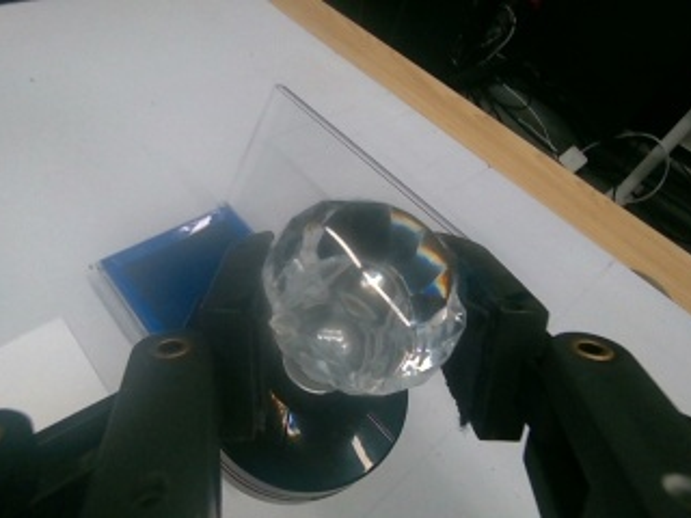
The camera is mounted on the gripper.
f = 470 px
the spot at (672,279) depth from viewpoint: 15.6 inches
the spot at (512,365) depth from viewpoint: 3.1 inches
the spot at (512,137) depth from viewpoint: 19.0 inches
